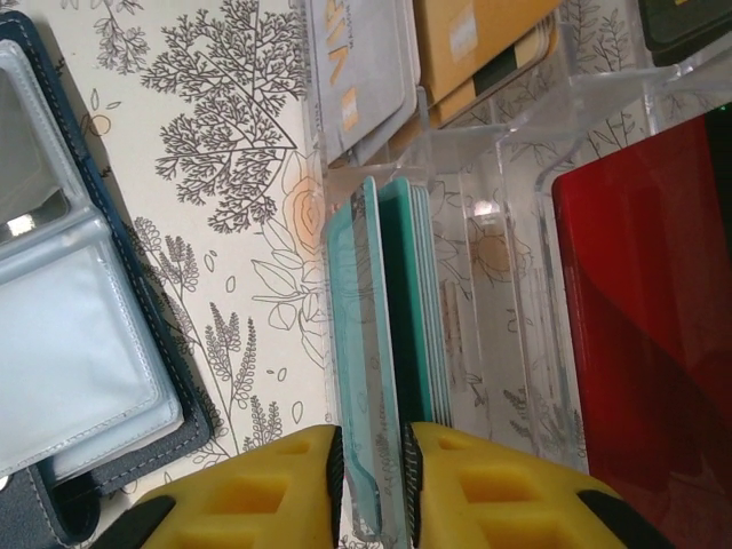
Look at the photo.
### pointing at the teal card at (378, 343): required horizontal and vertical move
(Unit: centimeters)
Right: 0.1 centimeters and up: 1.7 centimeters.

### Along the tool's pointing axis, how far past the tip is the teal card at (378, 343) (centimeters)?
1.1 centimeters.

